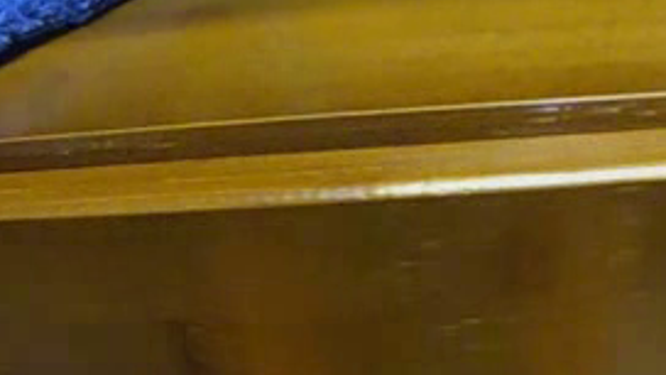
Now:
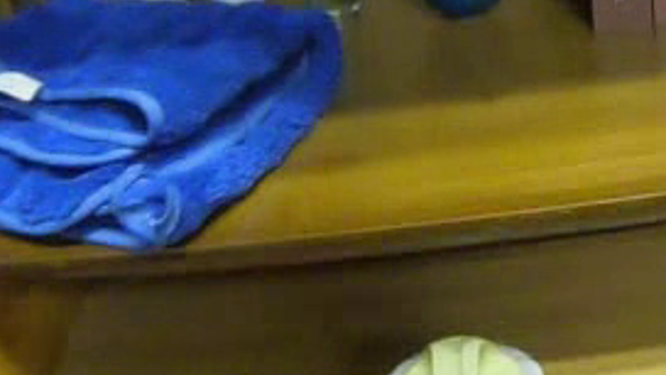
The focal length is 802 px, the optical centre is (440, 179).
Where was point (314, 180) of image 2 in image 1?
[136, 43]
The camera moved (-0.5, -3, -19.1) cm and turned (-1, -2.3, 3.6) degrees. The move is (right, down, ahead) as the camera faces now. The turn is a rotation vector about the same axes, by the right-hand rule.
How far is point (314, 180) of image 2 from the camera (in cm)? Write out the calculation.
In image 1: (136, 43)
Lens distortion: too large to triangulate
Depth by eye ≈ 34.5 cm
